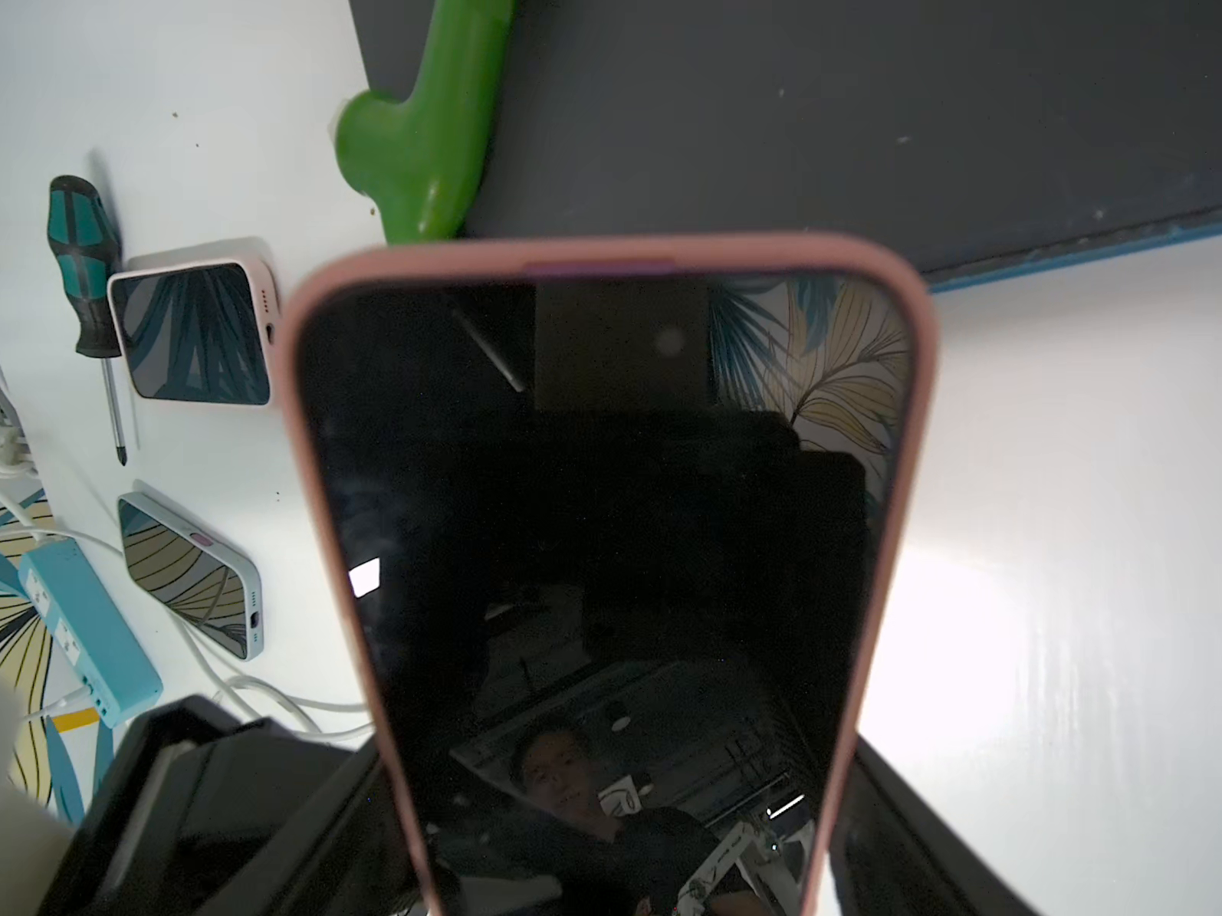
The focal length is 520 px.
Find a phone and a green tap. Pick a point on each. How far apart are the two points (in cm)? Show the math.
Phone: pixel (188, 569), depth: about 36.4 cm
Green tap: pixel (412, 148), depth: about 13.9 cm
Difference across the image: about 29.0 cm
Depth difference = 36.4 - 13.9 = 22.5 cm
Straight-line distance = sqrt(difference across the image^2 + depth difference^2) = sqrt(29.0^2 + 22.5^2) = 36.7 cm
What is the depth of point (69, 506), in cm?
45.5
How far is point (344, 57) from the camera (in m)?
0.224
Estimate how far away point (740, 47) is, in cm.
11.9
